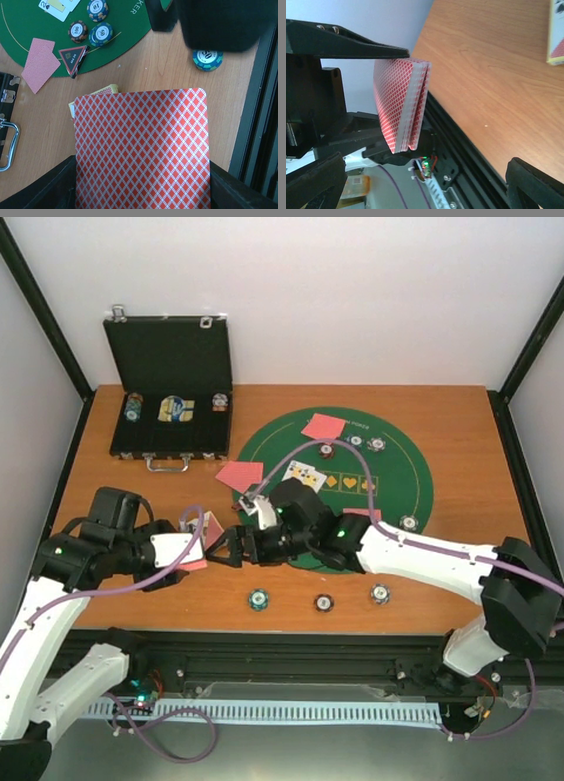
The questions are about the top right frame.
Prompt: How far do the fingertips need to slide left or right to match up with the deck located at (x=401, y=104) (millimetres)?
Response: Left 17 millimetres

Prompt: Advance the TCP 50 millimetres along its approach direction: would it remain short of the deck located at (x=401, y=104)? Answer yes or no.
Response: No

